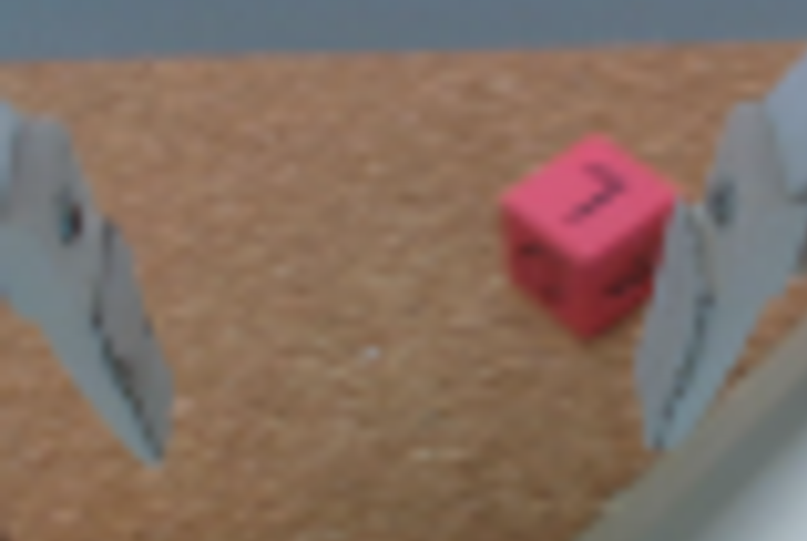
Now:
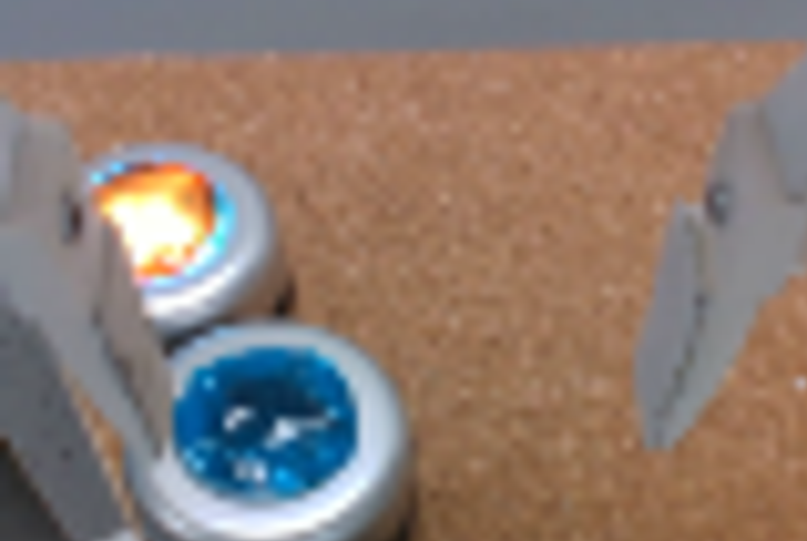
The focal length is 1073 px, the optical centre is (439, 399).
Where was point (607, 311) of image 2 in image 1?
[182, 326]
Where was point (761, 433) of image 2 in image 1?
[338, 411]
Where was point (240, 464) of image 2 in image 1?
out of view
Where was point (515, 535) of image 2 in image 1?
out of view
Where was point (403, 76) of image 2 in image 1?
out of view
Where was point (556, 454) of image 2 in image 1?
[144, 483]
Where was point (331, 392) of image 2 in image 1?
out of view
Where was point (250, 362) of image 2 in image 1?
out of view
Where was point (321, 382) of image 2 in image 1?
out of view
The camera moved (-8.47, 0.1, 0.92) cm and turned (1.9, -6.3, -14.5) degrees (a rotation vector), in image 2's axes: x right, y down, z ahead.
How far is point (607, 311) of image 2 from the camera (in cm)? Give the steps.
Same point in image 1: (182, 326)
Lens distortion: small
Without the rotation = (182, 326) rotated by (-1.9, 6.3, 14.5) degrees = (325, 316)
Shift in x = 325 − 607 = -282 px
Pixels from centre = 325 − 439 = -114 px
Depth = (focal length × move right − pixels from centre × move ahead) ÷ shift = (1073 × (-8.47) − (-114) × 0.92) ÷ (-282) = (-9088.31 − (-104.88)) ÷ (-282) = -8983.43 ÷ (-282) = 31.9 cm
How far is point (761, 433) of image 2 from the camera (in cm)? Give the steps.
Same point in image 1: (338, 411)
Lens distortion: small
Without the rotation = (338, 411) rotated by (-1.9, 6.3, 14.5) degrees = (451, 435)
Shift in x = 451 − 761 = -310 px
Pixels from centre = 451 − 439 = 12 px
Depth = (focal length × move right − pixels from centre × move ahead) ÷ shift = (1073 × (-8.47) − 12 × 0.92) ÷ (-310) = (-9088.31 − 11.04) ÷ (-310) = -9099.35 ÷ (-310) = 29.4 cm
